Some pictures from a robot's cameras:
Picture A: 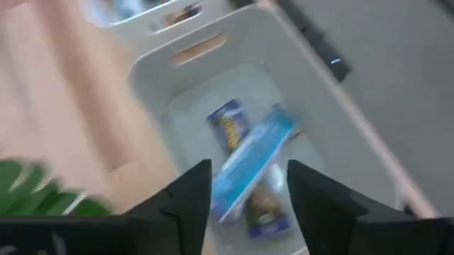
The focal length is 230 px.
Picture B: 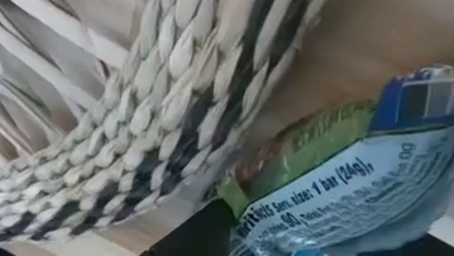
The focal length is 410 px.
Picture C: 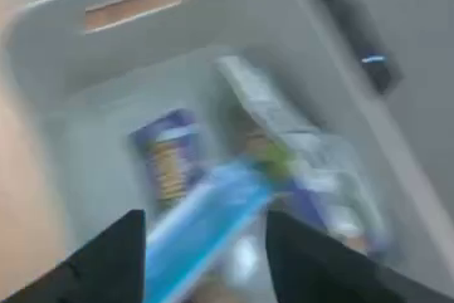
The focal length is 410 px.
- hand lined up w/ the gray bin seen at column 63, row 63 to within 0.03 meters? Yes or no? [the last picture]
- No
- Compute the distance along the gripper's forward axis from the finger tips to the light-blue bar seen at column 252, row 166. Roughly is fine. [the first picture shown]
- About 0.10 meters along the axis.
